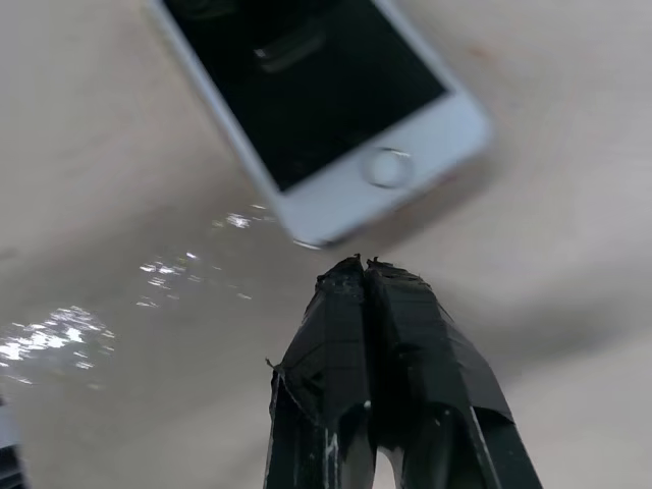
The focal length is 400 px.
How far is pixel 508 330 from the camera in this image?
10.3cm

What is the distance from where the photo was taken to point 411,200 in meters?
0.108

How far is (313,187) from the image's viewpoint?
0.324 feet

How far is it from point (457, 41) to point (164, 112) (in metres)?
0.089

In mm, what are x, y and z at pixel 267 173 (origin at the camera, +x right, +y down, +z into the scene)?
(-13, -18, 101)

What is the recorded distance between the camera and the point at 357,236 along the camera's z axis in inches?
4.18

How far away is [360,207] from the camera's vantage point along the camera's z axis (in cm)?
9.8

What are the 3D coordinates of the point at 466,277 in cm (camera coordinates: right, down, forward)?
(3.8, 0.9, 10.5)

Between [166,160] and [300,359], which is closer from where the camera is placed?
[300,359]

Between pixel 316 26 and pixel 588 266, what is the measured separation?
9.6 cm

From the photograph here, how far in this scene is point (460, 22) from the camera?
0.375 ft

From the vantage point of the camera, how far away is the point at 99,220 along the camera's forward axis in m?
0.119

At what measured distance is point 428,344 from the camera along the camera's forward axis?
63mm

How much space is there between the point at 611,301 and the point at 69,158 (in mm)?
159

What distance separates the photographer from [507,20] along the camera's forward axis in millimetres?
115

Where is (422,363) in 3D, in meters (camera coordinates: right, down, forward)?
(0.015, 0.018, 0.061)

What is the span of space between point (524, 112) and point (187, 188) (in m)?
0.097

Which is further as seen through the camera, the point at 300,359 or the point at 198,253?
the point at 198,253

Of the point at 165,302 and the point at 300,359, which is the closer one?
the point at 300,359

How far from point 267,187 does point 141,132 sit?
0.050m

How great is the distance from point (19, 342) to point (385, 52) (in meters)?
0.131
